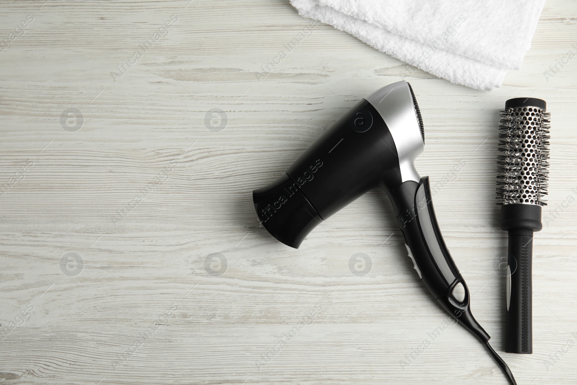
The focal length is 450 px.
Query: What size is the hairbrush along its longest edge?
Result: ~259 mm
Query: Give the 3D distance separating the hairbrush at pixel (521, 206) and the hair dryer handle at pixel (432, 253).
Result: ~104 mm
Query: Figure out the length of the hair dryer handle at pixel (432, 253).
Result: ~174 mm
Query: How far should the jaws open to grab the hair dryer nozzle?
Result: ~63 mm
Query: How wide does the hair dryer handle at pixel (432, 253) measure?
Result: ~37 mm
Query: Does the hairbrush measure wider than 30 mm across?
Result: Yes
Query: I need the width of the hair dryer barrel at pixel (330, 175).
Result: ~65 mm
